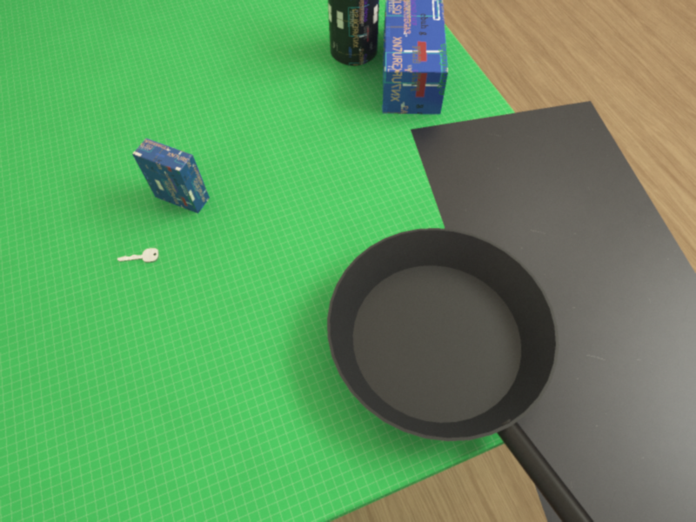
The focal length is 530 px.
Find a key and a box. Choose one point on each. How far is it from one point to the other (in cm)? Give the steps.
Key: at (145, 256), depth ≈ 65.2 cm
Box: at (414, 56), depth ≈ 72.1 cm
Difference in the image plane ≈ 43.4 cm
Depth difference = 72.1 - 65.2 = 6.9 cm
Distance = √(difference in the image plane² + depth difference²) = √(43.4² + 6.9²) = 43.9 cm
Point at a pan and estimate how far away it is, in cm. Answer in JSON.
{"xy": [450, 344], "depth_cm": 58.7}
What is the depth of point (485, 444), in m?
0.536
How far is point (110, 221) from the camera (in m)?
0.683
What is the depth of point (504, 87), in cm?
165.7
